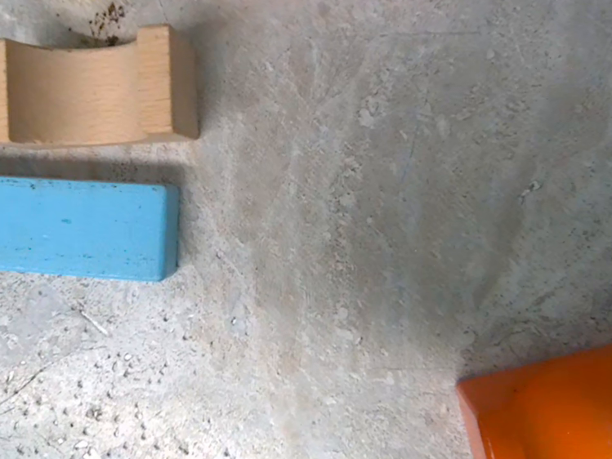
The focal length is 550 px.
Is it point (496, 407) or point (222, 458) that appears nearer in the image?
point (496, 407)

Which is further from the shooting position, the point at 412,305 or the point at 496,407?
the point at 412,305

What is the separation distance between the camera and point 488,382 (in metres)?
0.17

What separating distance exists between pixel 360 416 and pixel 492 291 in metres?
0.06

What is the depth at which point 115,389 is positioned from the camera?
184 mm

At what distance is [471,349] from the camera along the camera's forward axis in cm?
18.2

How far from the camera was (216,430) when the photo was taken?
18.4 centimetres

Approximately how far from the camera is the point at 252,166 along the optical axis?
0.18 meters

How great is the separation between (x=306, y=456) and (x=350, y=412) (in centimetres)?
2.0

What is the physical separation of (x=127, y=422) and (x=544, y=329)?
0.452 feet

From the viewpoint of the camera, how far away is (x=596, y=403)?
0.550 feet

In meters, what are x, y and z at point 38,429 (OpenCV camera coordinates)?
(-0.093, 0.064, 0.185)

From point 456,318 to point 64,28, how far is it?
0.520 feet

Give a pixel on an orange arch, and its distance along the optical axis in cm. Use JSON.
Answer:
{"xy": [602, 422], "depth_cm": 16.8}

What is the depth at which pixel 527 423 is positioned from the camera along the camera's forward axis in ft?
0.53

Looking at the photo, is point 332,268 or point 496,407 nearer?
point 496,407

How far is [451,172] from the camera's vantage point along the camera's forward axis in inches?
7.08

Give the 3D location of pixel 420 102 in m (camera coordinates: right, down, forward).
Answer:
(0.035, -0.038, 0.179)
